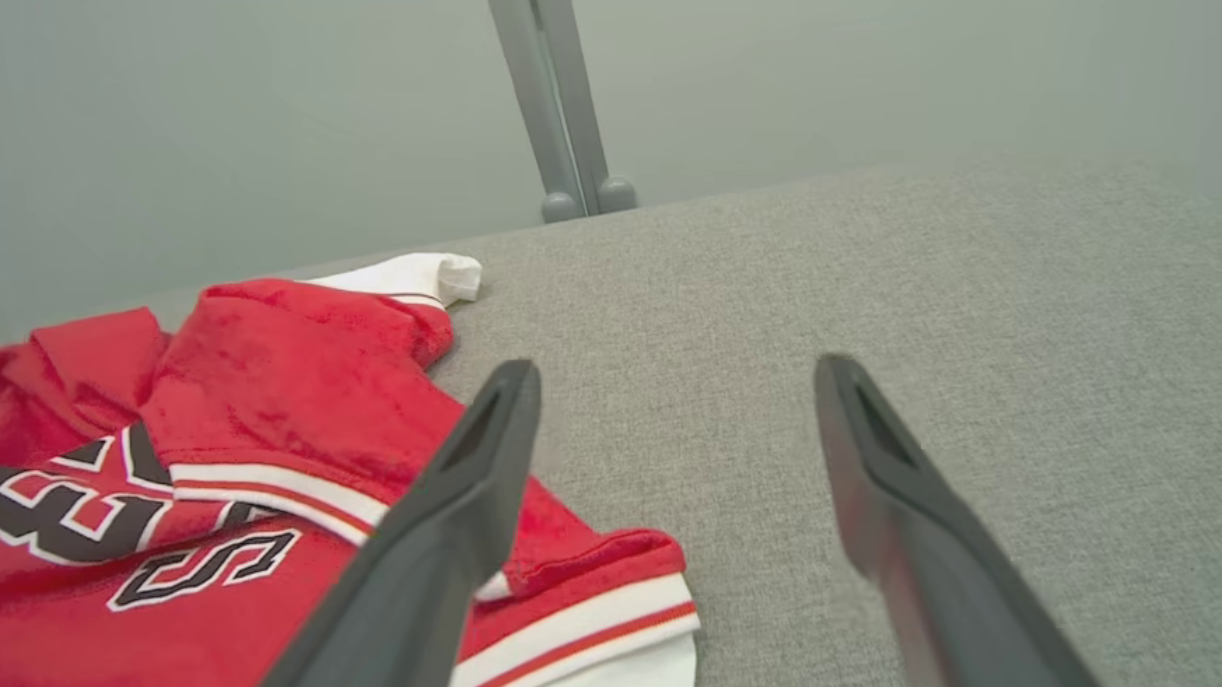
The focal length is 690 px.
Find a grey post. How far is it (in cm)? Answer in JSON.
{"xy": [541, 32], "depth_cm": 67.1}
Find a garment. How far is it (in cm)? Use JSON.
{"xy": [38, 634], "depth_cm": 23.7}
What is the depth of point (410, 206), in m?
0.764
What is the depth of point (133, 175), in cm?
71.3
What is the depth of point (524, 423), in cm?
9.7
